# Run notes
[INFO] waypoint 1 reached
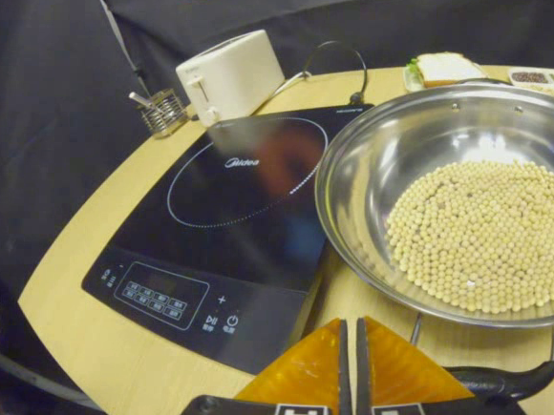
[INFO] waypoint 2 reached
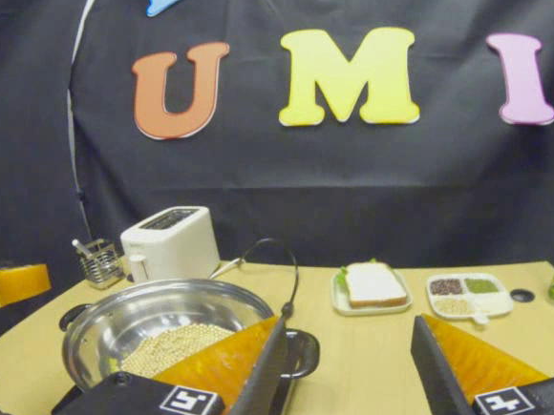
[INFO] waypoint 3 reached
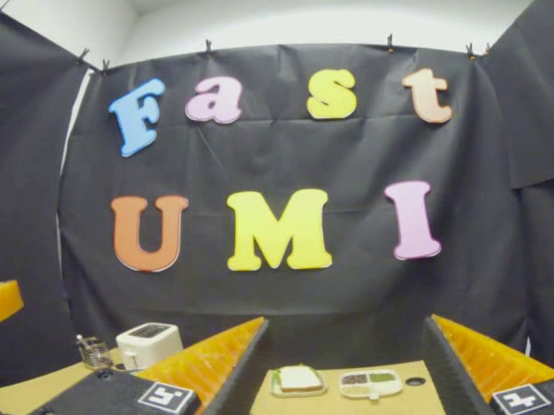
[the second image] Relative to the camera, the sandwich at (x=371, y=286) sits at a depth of 0.530 meters.
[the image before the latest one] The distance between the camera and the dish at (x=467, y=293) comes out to 0.476 meters.
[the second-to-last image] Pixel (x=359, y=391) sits 0.316 meters from the camera.
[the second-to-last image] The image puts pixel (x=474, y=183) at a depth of 0.677 meters.
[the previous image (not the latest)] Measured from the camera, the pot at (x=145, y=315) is 0.414 meters away.
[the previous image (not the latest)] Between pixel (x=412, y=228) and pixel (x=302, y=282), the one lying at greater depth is pixel (x=412, y=228).
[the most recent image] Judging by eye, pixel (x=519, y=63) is 0.834 meters from the camera.
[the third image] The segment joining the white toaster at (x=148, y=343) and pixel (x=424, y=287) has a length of 0.903 meters.
